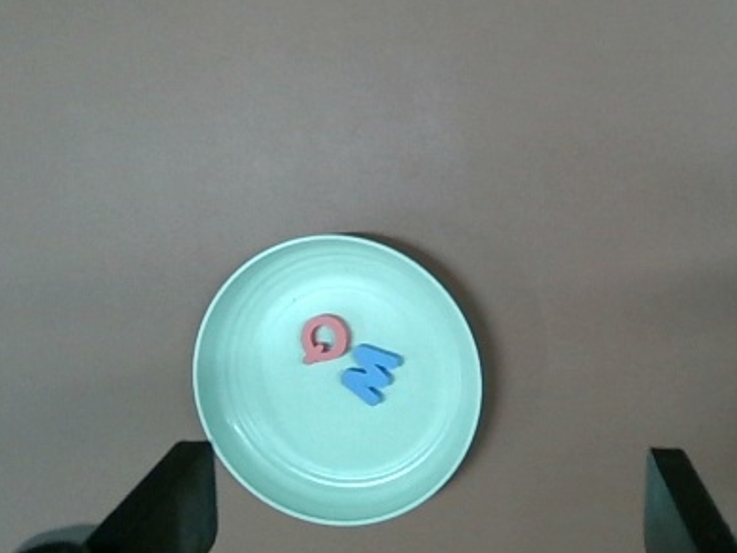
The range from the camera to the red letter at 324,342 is 508 millimetres.
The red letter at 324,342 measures 35 millimetres across.
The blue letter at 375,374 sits 502 millimetres from the camera.
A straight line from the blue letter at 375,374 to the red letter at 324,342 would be 42 millimetres long.
